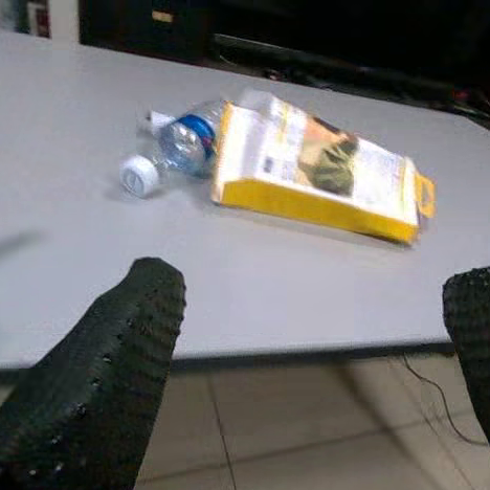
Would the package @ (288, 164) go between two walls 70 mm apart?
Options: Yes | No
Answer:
No
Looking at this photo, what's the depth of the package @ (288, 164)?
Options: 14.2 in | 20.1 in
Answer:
14.2 in
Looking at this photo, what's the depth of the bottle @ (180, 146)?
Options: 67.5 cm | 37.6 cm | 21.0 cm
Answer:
37.6 cm
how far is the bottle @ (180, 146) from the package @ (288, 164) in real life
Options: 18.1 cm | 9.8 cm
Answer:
9.8 cm
